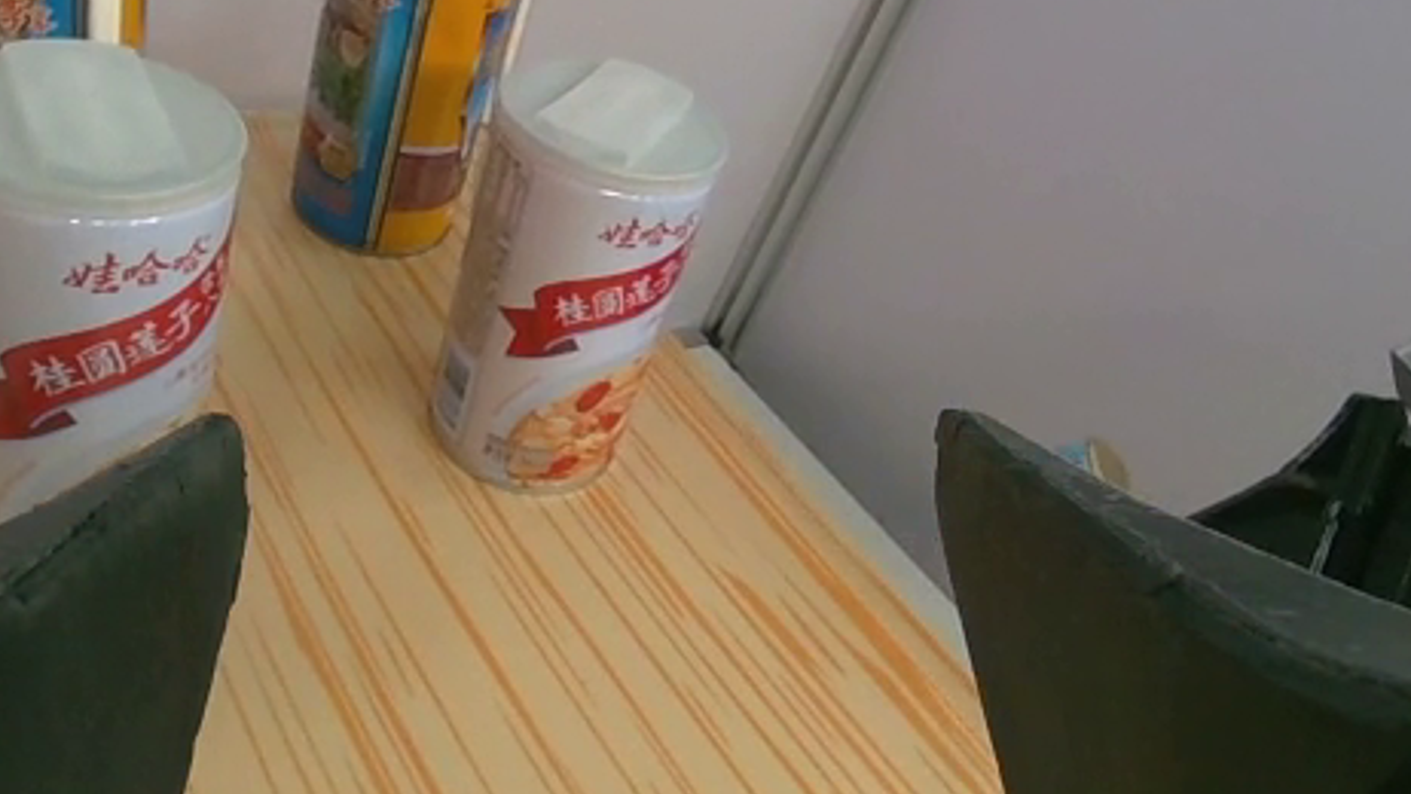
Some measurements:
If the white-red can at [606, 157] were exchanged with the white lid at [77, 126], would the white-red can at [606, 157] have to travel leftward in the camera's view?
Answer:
yes
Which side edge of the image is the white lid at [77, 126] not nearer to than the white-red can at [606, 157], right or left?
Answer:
right
